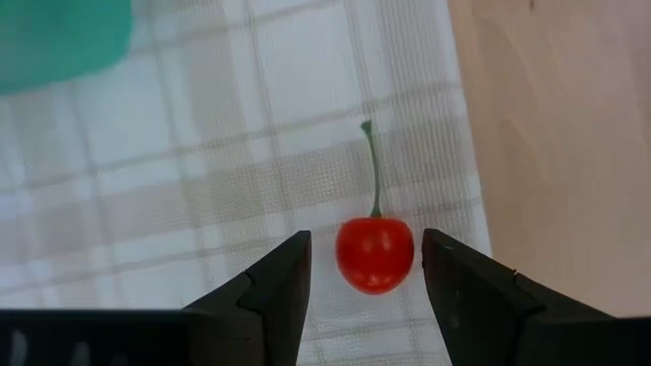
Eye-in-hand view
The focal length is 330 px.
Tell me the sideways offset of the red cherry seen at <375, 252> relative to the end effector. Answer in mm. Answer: 4 mm right.
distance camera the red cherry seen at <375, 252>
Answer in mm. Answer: 101 mm.
